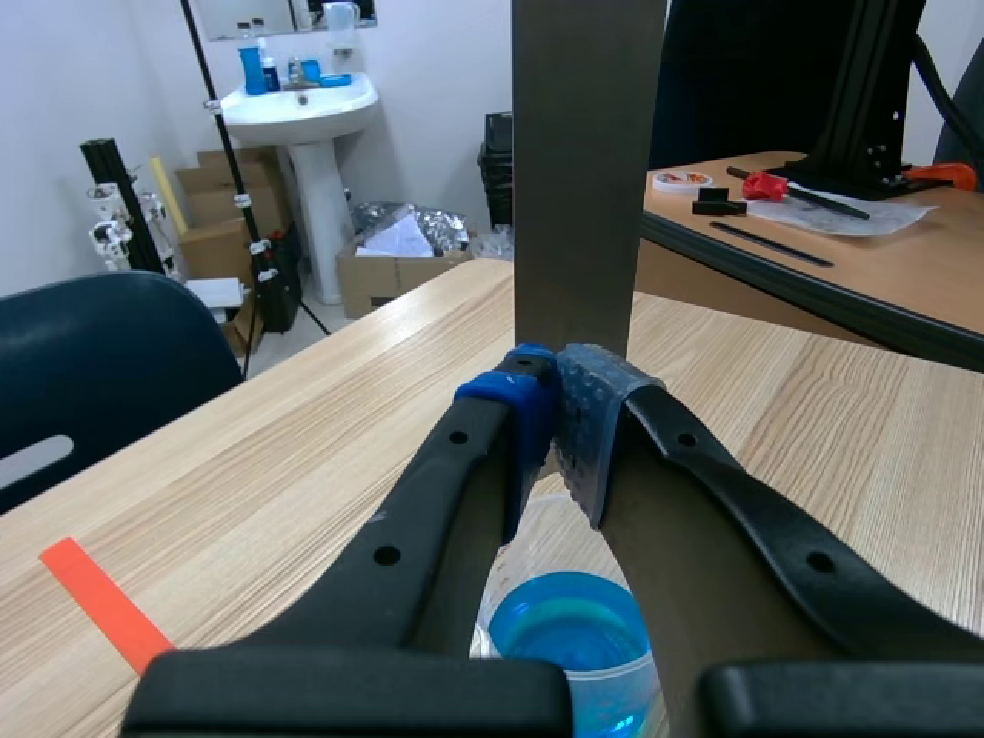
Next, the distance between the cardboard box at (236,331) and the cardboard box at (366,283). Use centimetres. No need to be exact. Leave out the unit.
49

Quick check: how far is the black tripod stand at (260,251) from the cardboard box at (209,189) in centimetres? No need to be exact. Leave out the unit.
62

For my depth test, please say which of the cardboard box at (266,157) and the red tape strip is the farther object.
cardboard box

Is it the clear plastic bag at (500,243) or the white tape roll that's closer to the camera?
white tape roll

